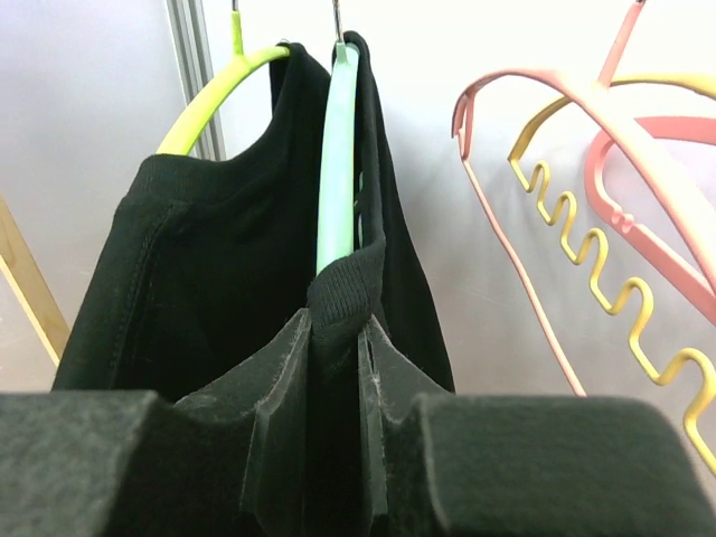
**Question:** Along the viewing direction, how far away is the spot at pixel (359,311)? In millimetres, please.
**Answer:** Estimated at 126 millimetres.

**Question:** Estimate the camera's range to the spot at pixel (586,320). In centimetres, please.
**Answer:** About 45.0 centimetres from the camera.

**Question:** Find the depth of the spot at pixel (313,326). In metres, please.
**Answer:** About 0.125 metres.

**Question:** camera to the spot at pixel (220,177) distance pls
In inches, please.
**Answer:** The camera is 7.8 inches from the spot at pixel (220,177).

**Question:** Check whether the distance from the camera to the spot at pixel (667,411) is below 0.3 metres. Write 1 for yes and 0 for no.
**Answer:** 0

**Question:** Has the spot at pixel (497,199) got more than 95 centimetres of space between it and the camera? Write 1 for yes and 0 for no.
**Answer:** 0

